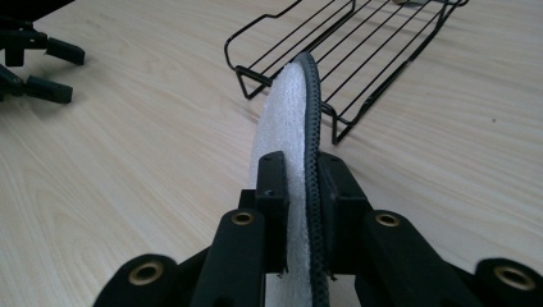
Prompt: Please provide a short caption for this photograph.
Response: Gripper holding a dark-edged fabric item

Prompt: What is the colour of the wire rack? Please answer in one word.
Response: Black

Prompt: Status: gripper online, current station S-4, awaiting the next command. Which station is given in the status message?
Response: The station given is S-4.

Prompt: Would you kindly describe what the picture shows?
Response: A black robotic gripper holds a pale, fabric-like item with a dark edge above a light wood-grain surface, with a black wire rack beyond it and part of another black device at the upper left.

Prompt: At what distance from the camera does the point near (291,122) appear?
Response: Depth: 11.9 cm.

